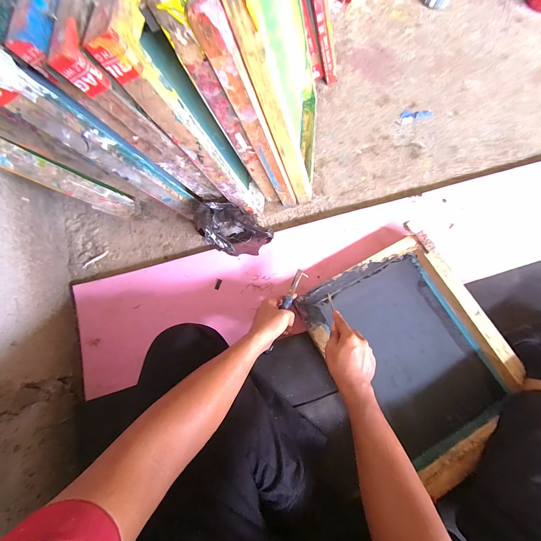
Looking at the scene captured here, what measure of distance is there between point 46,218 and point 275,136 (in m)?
0.578

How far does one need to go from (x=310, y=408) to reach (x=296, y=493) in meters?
0.148

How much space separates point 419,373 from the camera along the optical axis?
1.813ft

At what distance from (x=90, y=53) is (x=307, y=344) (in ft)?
1.986

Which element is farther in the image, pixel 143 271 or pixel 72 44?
pixel 143 271

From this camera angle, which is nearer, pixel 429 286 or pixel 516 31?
pixel 429 286

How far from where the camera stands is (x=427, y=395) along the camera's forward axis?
1.777 ft

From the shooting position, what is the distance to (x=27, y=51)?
0.288m

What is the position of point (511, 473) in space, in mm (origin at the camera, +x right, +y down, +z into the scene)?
(421, 356, 435)

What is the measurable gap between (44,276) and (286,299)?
0.537 m

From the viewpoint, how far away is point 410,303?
599 millimetres

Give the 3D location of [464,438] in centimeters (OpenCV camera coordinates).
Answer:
(40.1, 34.7, 51.3)

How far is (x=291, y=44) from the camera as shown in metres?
0.576

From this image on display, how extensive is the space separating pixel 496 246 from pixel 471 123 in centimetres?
40.2

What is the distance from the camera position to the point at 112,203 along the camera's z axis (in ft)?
1.925

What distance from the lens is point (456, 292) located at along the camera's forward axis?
59.4 cm

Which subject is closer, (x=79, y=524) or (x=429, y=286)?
(x=79, y=524)

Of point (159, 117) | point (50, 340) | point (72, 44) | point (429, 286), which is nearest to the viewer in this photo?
point (72, 44)

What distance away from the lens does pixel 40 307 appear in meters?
0.516

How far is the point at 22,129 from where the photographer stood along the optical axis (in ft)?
1.313

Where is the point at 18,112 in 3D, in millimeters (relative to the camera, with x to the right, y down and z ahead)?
(-331, -208, 325)

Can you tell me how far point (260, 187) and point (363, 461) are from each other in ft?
1.942

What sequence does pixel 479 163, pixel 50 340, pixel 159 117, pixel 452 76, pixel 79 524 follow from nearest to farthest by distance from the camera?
1. pixel 79 524
2. pixel 159 117
3. pixel 50 340
4. pixel 479 163
5. pixel 452 76
